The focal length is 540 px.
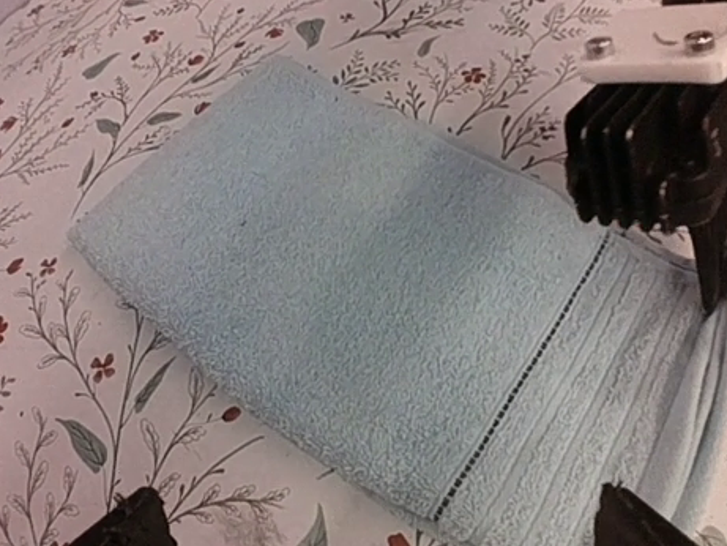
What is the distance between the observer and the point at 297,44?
32.2 cm

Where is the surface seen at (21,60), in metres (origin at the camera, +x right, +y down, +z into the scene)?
(-0.294, -0.177, 0.370)

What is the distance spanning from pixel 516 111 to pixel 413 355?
0.506 ft

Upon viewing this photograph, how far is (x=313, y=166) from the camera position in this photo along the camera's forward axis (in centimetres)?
24.9

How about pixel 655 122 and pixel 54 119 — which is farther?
pixel 54 119

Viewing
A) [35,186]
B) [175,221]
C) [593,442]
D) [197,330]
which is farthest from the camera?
[35,186]

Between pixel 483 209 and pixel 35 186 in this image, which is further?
pixel 35 186

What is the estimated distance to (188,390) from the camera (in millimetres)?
216

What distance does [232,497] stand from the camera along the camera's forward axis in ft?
0.632

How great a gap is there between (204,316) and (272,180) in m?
0.074

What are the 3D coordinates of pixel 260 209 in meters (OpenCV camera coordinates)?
(-0.047, -0.029, 0.240)

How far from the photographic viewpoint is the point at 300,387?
19.2cm

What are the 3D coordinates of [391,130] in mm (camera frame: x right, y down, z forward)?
(14, -70, 257)

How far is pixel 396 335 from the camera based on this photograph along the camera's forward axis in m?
0.201

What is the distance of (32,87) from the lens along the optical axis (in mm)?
345

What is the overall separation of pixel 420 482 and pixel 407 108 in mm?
194

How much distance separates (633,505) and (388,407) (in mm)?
113

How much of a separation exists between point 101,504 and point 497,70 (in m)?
0.302

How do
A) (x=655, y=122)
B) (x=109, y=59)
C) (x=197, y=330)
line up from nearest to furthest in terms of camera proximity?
(x=655, y=122), (x=197, y=330), (x=109, y=59)

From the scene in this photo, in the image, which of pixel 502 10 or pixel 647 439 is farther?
pixel 502 10

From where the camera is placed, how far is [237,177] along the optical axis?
0.251 metres

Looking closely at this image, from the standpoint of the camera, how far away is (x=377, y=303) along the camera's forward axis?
20.9cm

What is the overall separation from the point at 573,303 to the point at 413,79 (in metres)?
0.163
